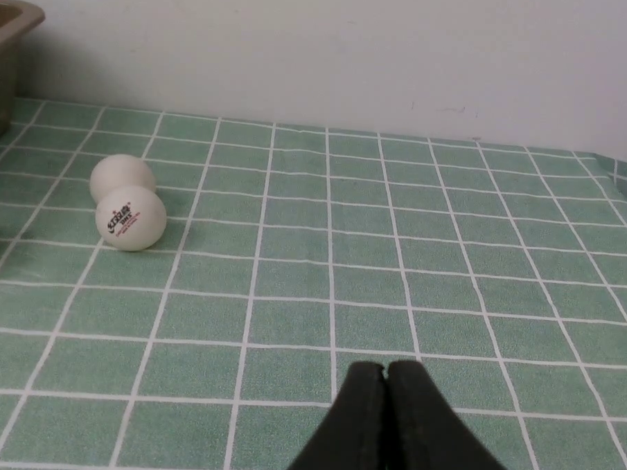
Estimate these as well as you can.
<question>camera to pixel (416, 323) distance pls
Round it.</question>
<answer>14in</answer>
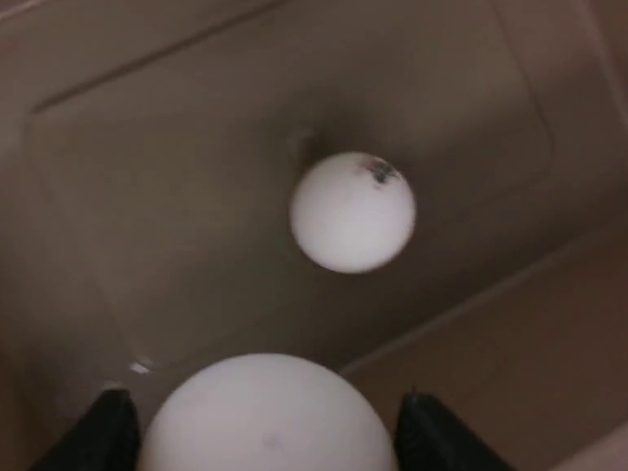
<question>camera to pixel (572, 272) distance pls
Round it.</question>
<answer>11in</answer>
